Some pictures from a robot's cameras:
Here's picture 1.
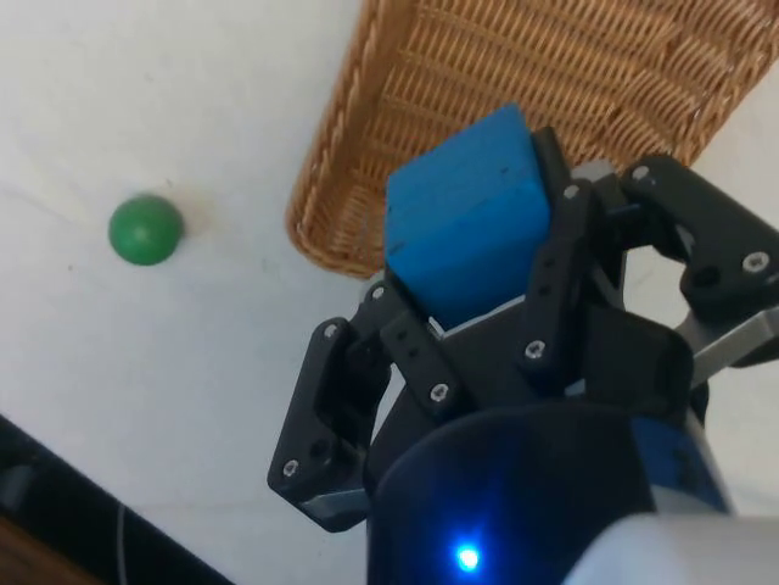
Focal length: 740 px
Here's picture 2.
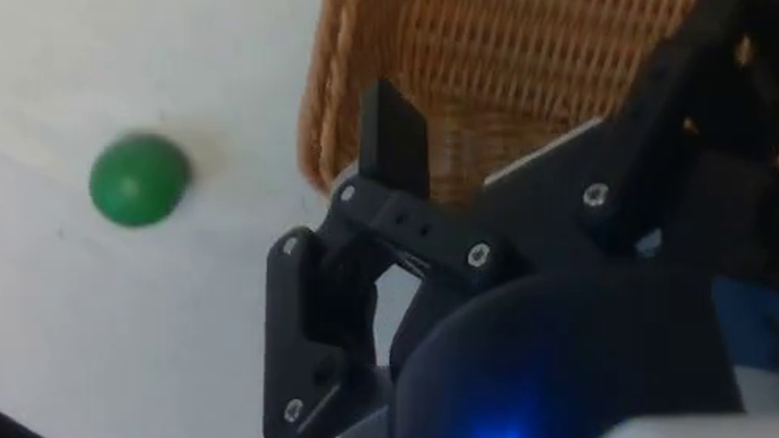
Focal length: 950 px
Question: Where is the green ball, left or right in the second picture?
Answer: left

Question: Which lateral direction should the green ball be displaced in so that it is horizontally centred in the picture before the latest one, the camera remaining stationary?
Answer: right

